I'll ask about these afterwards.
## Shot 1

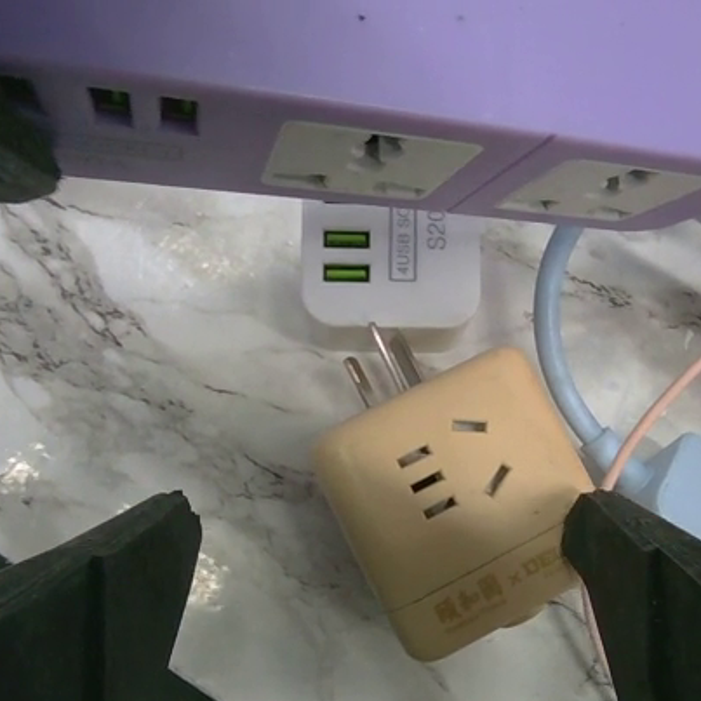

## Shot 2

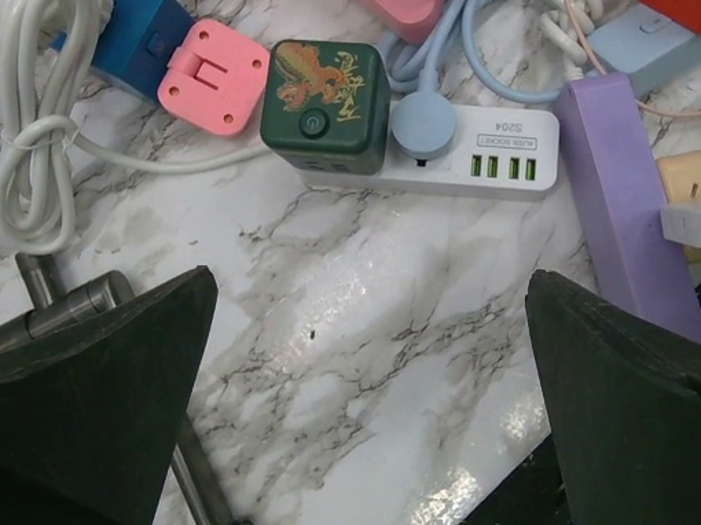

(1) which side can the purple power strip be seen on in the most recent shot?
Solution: right
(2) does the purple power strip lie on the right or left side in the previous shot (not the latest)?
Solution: left
